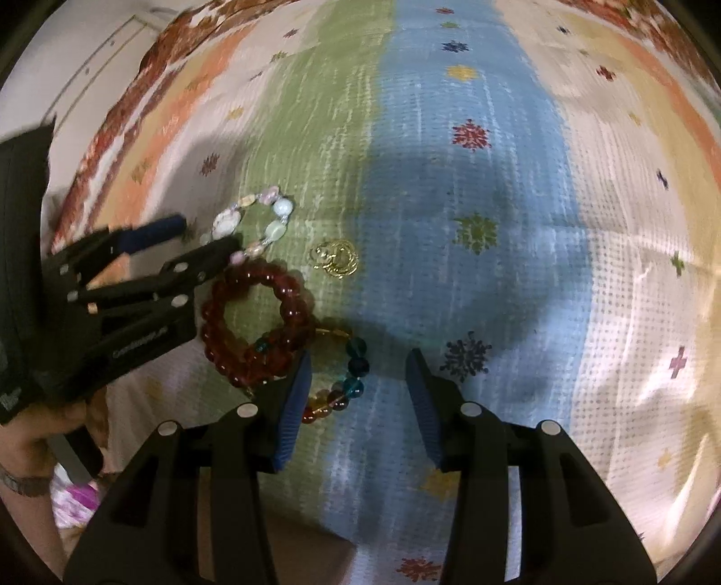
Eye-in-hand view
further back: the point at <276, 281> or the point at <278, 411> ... the point at <276, 281>
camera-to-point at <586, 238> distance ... 9.9 cm
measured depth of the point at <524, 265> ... 10.7 cm
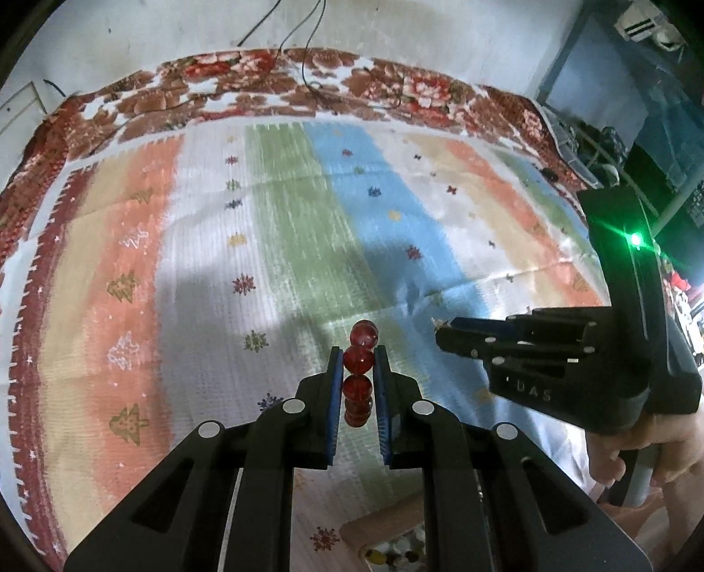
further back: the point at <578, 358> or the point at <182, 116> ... the point at <182, 116>
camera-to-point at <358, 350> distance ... 11.5 cm
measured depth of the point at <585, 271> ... 40.8 cm
